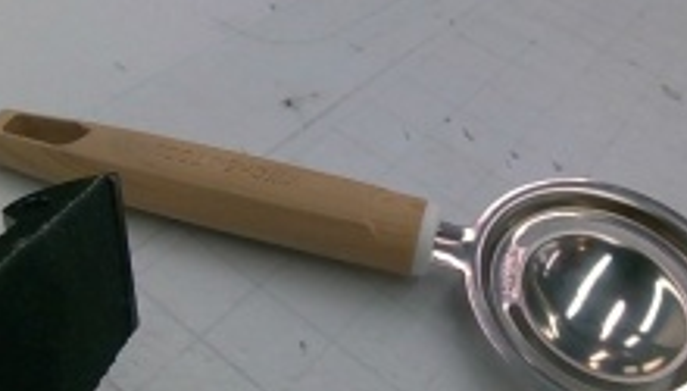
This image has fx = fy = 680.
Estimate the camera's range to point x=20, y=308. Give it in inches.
Somewhere near 2.8 in.
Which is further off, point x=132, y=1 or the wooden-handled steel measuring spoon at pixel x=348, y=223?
That would be point x=132, y=1.
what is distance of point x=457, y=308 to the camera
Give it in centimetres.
The camera is 17.3 cm from point x=457, y=308.
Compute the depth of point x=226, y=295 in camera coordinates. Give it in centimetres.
Roughly 16.8 cm from the viewpoint.
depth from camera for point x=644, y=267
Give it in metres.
That's 0.175 m.
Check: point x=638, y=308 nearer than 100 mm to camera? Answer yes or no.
no
